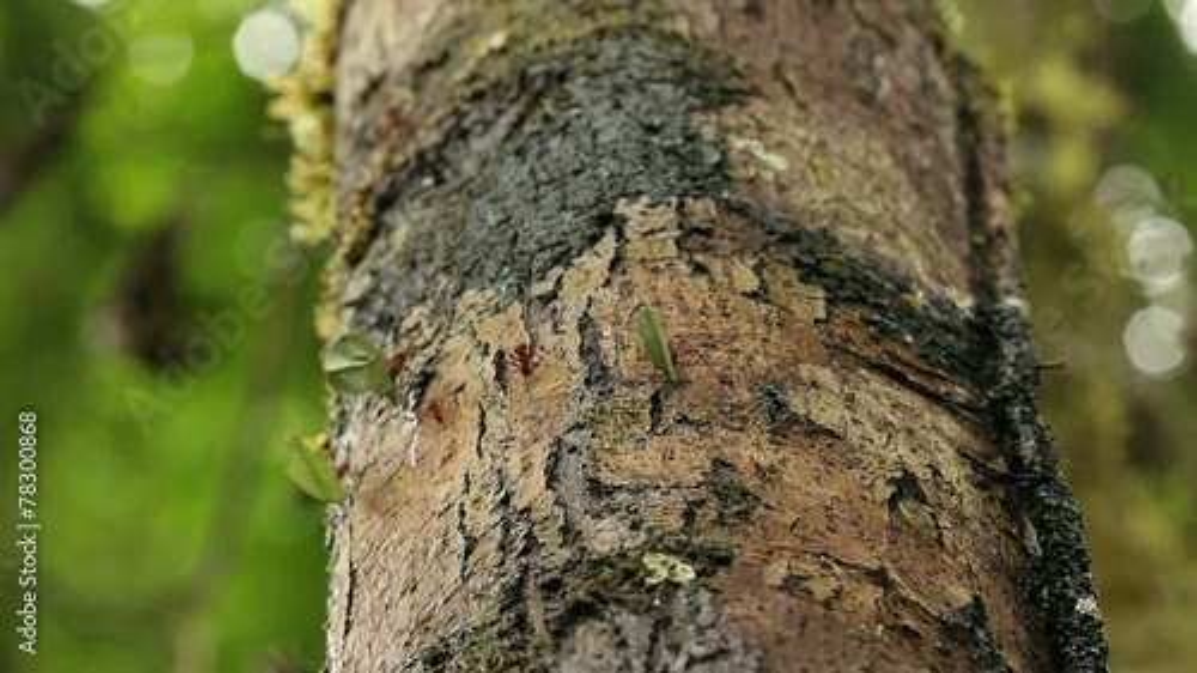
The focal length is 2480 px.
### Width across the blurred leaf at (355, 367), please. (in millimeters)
12 millimeters

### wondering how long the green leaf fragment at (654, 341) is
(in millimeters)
15 millimeters

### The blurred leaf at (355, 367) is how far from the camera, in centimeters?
50.2 centimeters

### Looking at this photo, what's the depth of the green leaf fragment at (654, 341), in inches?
18.2 inches

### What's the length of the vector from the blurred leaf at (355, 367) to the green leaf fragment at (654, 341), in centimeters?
7.2 centimeters

